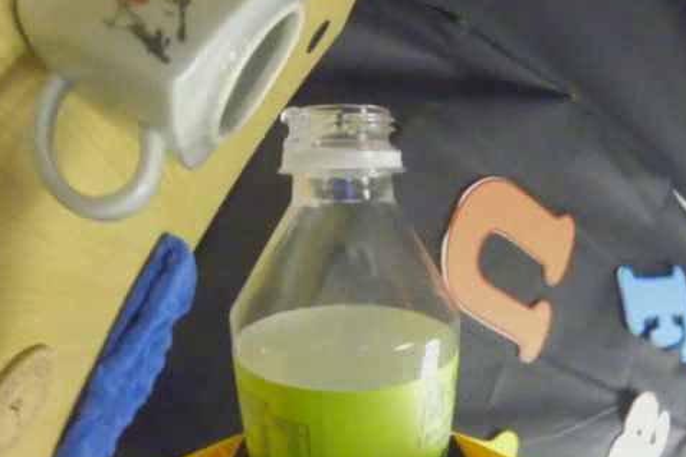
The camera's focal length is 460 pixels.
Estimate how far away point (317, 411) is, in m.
0.101
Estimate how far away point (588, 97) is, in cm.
96.6
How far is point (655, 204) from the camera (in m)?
1.132
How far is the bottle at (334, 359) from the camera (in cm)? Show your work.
Physical span ≈ 5.6 cm
Endpoints: (235, 359), (456, 359)
Apparent span = 456 - 235 = 221 px
Distance = focal length × physical span / apparent span = 460 × 5.6 / 221 = 11.7 cm
